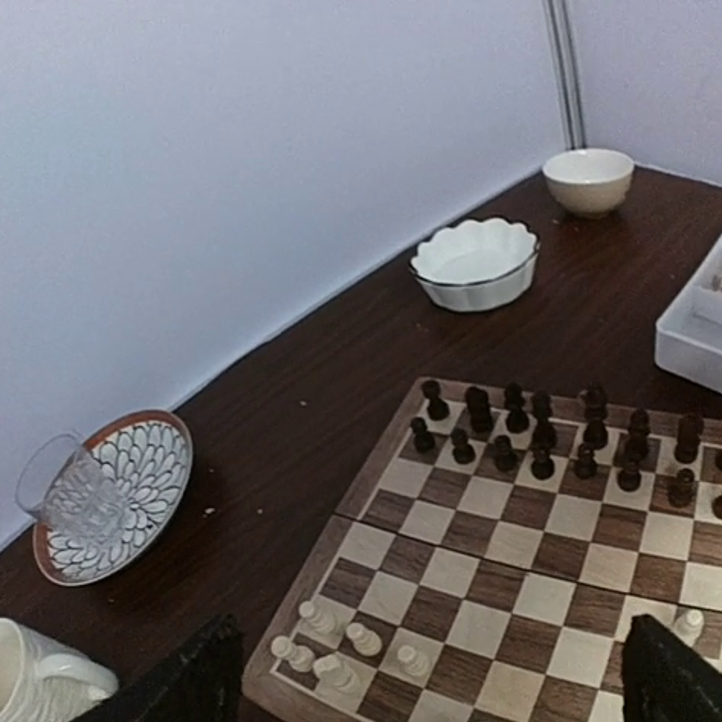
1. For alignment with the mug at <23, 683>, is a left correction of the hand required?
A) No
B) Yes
B
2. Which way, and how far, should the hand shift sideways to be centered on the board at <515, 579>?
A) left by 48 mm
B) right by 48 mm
B
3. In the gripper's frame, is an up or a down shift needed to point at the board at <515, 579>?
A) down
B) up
A
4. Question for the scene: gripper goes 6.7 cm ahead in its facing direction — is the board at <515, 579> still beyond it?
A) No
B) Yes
B
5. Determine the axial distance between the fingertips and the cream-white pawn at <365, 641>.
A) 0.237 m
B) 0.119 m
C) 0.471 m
B
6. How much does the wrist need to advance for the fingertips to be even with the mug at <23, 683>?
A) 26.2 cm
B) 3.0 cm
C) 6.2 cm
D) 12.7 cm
C
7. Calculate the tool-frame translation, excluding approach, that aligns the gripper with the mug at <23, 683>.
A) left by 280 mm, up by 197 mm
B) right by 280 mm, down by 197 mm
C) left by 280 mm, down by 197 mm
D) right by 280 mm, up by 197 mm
C
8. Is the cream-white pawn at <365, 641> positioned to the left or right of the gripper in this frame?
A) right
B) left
B
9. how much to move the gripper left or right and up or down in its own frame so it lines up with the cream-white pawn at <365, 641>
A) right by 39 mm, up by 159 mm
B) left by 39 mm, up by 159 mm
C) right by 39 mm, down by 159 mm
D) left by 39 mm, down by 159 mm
D
